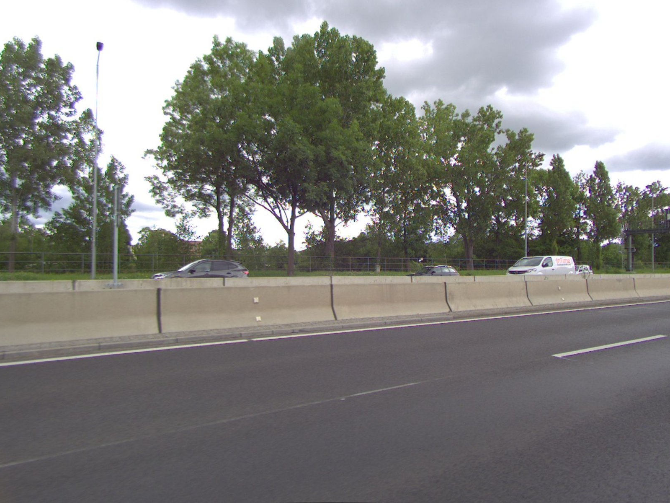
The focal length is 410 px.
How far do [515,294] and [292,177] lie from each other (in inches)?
581

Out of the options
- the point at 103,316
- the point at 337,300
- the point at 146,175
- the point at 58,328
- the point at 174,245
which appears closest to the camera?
the point at 58,328

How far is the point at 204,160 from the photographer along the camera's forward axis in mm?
20960

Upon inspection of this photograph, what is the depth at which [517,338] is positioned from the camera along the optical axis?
295 inches

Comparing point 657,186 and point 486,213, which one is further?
point 657,186

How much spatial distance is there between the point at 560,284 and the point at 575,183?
49.9 m

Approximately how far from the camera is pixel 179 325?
23.5 feet

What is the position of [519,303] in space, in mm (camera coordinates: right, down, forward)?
(5361, 1452, 12028)

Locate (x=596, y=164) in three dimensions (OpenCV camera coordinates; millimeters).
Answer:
(33778, -10757, 53337)

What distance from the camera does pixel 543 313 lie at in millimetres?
10639

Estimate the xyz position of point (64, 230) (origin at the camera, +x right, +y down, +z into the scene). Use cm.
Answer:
(-1929, -143, 2937)

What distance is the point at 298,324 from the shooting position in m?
8.00

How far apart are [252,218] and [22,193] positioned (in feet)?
57.6

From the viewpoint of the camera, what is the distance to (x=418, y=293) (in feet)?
34.0

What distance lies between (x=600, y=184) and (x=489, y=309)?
2042 inches

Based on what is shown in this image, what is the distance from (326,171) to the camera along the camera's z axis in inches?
979

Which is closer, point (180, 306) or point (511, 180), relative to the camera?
point (180, 306)

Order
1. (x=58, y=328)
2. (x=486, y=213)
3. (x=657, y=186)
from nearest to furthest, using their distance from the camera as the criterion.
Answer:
(x=58, y=328)
(x=486, y=213)
(x=657, y=186)

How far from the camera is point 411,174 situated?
37.4 meters

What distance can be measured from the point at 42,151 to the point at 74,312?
950 inches

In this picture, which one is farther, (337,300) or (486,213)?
(486,213)

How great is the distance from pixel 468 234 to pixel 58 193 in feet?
130

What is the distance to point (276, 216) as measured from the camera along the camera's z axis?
27.3 m
